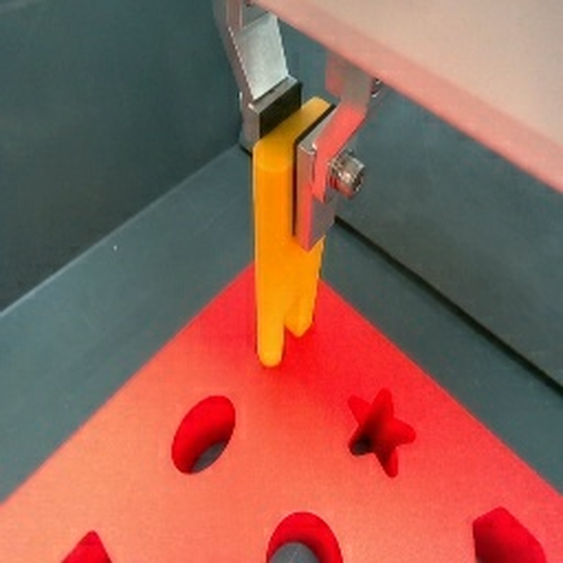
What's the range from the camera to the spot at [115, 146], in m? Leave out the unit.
0.309
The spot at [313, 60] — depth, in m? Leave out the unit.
0.350
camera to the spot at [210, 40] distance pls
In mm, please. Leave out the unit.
345
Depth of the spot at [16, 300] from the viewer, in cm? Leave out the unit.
28.4
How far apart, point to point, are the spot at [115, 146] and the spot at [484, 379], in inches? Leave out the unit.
13.5
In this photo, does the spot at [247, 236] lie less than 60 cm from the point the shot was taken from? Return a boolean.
true
